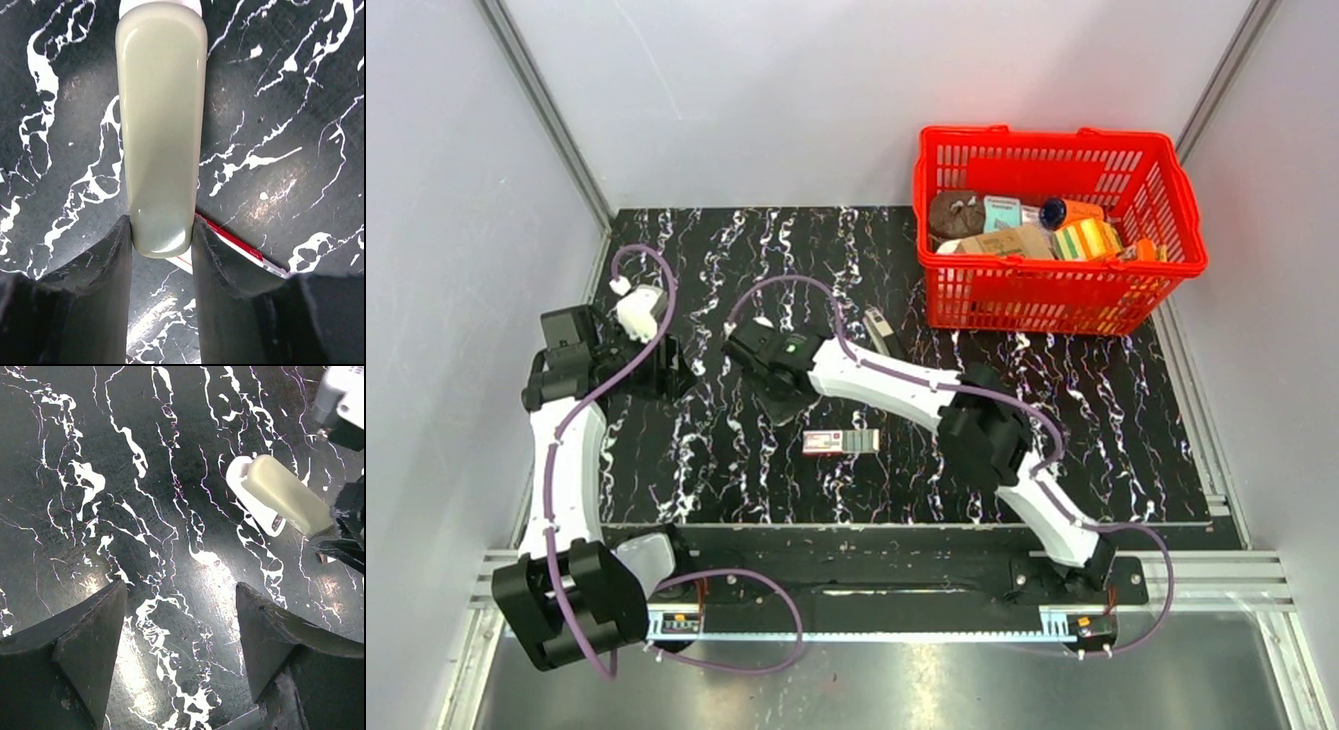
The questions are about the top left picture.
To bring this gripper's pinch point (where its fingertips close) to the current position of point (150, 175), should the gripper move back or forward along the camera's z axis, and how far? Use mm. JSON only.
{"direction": "back", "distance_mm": 39}

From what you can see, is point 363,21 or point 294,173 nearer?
point 363,21

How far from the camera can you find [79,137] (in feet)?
0.608

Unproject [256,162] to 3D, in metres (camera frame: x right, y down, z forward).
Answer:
(0.047, -0.012, 0.193)

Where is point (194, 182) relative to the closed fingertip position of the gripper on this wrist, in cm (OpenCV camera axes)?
(1.4, -2.1, -3.5)

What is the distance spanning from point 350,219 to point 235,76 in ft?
0.424

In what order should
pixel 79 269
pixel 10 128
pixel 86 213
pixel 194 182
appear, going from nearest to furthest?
pixel 79 269
pixel 194 182
pixel 10 128
pixel 86 213

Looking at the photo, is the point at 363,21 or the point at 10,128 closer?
the point at 363,21

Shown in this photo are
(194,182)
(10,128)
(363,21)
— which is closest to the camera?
(194,182)

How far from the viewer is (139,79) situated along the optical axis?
9.0cm

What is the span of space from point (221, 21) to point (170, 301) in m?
0.204

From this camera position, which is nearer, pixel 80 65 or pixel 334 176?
pixel 80 65

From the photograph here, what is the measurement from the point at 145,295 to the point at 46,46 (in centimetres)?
14.9

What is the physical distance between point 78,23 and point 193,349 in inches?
6.49

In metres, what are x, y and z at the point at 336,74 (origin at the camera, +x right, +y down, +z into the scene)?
(0.087, -0.061, 0.171)

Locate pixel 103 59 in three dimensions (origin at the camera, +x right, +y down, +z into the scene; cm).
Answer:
(-4.5, -6.9, 16.6)

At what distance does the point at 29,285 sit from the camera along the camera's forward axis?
0.109ft

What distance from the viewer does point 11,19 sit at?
0.157m

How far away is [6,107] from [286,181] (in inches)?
7.23

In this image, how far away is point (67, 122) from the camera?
0.181 m

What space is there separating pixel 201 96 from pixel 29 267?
8.16 inches

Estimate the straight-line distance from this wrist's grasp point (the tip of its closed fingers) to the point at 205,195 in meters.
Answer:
0.061

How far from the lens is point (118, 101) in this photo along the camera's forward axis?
0.578 feet

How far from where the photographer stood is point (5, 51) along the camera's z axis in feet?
0.538

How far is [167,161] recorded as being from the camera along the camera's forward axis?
0.107 m

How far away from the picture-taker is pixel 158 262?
22.6 cm

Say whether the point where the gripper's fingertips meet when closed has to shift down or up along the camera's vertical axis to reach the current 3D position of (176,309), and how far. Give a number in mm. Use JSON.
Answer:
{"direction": "down", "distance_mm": 85}
